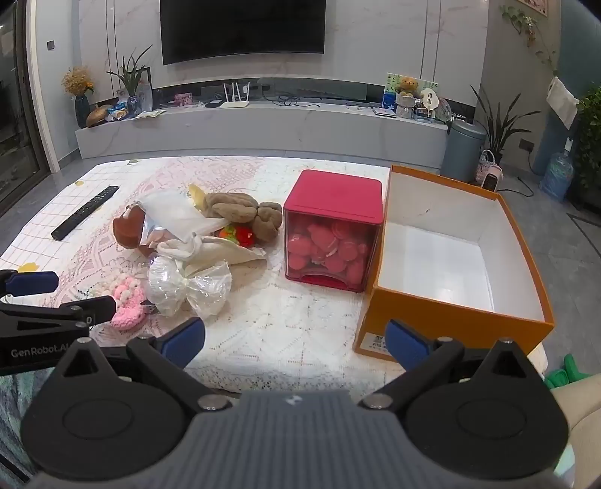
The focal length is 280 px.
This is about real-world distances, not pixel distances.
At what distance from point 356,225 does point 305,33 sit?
1716 mm

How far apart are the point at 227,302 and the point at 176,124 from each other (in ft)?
6.070

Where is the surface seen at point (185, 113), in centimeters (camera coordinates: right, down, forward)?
(-78.3, -96.9, 166.3)

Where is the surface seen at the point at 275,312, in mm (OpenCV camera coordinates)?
(-29, 73, 345)

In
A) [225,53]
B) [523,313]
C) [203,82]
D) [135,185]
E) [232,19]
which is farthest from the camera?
[203,82]

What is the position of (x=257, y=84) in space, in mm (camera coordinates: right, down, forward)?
(-291, -1203, 1737)

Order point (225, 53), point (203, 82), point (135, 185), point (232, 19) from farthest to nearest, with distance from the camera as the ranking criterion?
point (203, 82) → point (225, 53) → point (232, 19) → point (135, 185)

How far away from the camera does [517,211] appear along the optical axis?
1.369m

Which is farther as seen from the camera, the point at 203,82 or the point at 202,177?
the point at 203,82

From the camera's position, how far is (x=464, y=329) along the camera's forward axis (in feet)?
0.748

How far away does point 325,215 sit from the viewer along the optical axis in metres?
0.311

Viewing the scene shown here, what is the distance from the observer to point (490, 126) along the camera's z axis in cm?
148.8

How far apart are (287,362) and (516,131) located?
2.065 metres

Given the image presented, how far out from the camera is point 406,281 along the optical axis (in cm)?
38.7

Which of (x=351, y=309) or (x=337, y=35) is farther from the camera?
(x=337, y=35)

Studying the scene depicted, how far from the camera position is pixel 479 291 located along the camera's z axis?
0.367m

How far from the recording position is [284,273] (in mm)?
395

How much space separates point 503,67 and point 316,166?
1.928m

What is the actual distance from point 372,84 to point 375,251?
1.805m

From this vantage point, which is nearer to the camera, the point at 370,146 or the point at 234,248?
the point at 234,248

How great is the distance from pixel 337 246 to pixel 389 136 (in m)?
1.580

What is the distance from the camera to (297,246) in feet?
1.162

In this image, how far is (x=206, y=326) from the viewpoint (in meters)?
0.323
